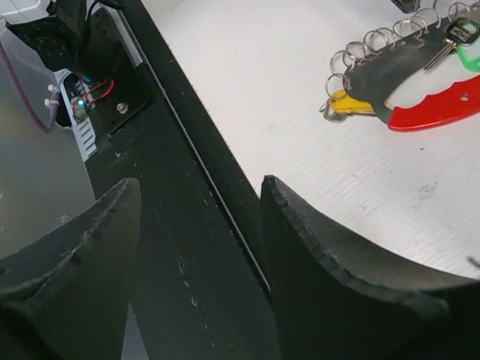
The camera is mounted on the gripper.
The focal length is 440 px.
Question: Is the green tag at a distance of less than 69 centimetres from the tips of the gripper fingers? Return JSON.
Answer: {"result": true}

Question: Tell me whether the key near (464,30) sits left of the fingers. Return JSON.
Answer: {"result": false}

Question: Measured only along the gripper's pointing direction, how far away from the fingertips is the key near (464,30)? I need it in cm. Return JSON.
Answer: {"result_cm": 20.8}

